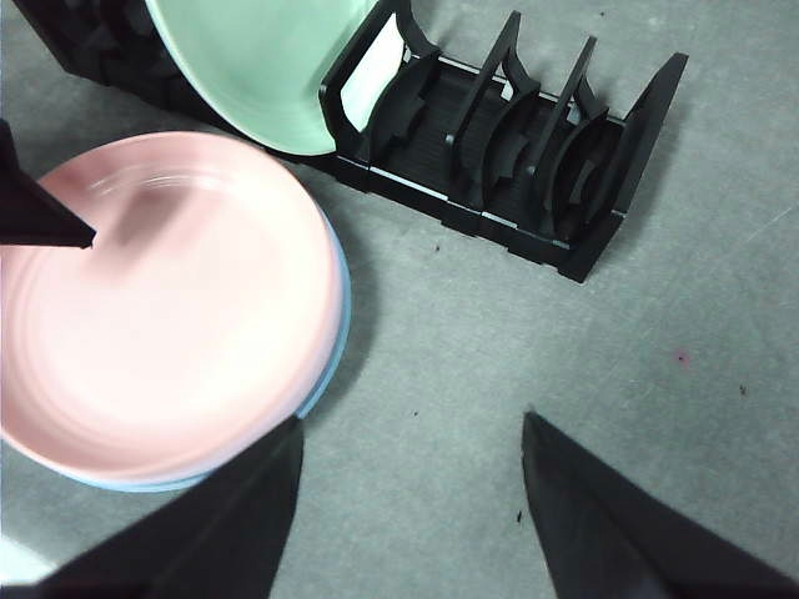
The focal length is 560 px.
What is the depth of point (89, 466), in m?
0.280
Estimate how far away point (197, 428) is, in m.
0.309
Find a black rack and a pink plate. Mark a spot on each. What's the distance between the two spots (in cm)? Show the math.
Black rack: pixel (533, 171), depth ≈ 29.6 cm
Pink plate: pixel (162, 346), depth ≈ 32.9 cm
Gap across the image ≈ 22.9 cm
Depth gap = 32.9 − 29.6 = 3.3 cm
Straight-line distance = √(gap across the image² + depth gap²) = √(22.9² + 3.3²) = 23.1 cm
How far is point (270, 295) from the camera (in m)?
0.339
